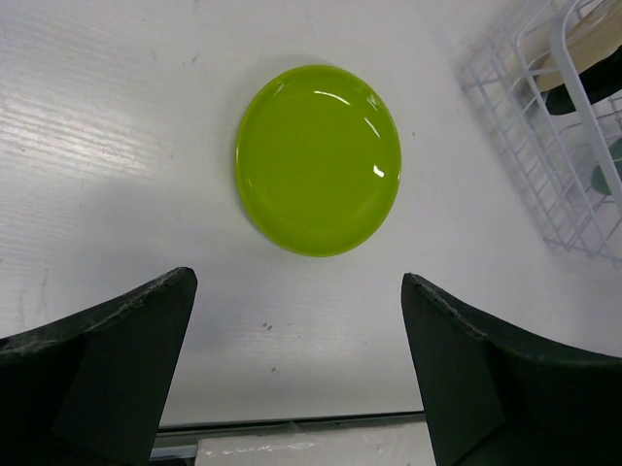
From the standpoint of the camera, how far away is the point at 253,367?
0.32 metres

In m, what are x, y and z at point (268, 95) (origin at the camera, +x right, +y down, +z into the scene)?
(-0.031, -0.105, 0.283)

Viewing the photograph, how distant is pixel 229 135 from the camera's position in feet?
0.93

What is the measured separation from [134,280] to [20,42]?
0.518 feet

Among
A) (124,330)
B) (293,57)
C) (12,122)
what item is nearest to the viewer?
(124,330)

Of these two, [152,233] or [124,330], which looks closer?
[124,330]

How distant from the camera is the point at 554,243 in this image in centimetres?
47.8

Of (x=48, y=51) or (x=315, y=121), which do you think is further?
(x=315, y=121)

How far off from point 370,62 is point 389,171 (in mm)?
96

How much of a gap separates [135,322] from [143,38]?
0.728 feet

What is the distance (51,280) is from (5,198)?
0.183 feet

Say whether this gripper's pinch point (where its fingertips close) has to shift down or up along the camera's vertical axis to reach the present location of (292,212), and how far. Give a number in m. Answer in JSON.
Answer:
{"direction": "up", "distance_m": 0.036}

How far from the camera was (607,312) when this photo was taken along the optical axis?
575mm

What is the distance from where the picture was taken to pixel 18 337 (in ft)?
0.27

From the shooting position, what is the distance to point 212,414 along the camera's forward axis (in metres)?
0.31

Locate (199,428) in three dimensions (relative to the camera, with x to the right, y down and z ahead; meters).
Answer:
(-0.089, 0.154, 0.304)

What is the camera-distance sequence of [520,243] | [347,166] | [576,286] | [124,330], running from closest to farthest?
[124,330], [347,166], [520,243], [576,286]

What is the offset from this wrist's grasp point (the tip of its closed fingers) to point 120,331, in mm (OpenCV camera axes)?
(-42, 7, -54)

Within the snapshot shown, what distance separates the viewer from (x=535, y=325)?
0.49 m

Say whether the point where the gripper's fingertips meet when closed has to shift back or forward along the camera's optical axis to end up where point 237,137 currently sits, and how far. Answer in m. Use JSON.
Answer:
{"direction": "forward", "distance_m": 0.127}

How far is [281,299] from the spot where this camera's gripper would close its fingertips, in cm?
17.6

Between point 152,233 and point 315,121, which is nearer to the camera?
point 152,233

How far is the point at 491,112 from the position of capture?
407 millimetres

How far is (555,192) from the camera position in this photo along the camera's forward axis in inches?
18.69

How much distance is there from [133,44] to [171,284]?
198 mm

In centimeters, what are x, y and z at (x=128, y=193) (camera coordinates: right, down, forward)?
(-12.3, -2.9, 25.7)

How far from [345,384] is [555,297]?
33.3 cm
